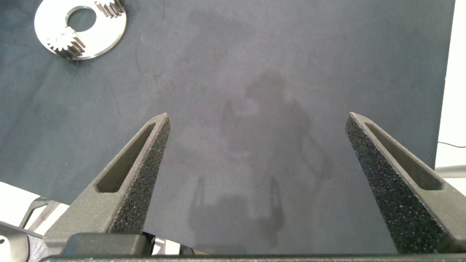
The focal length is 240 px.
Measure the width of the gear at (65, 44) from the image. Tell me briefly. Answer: Probably around 4.1cm.
